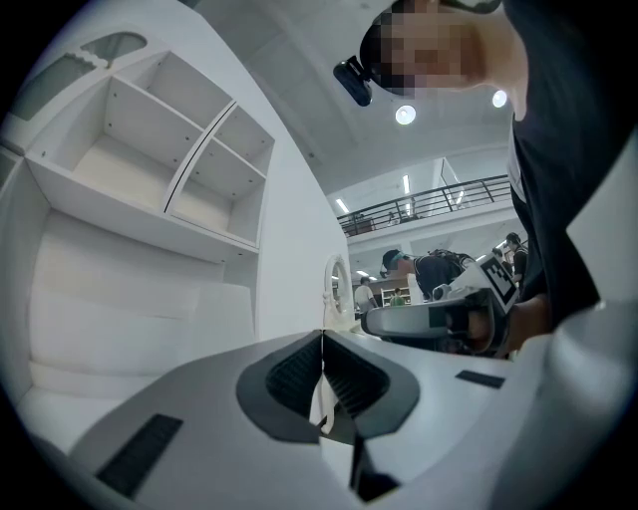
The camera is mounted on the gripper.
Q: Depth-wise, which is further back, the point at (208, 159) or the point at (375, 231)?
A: the point at (375, 231)
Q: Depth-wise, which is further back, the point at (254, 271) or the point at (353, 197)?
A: the point at (353, 197)
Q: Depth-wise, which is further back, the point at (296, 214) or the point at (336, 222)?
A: the point at (336, 222)
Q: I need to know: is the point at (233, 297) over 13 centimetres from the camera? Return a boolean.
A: true
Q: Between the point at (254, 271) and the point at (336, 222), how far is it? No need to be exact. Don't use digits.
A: one hundred seventy-three centimetres
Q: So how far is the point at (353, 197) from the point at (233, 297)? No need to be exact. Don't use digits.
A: five hundred sixty-nine centimetres
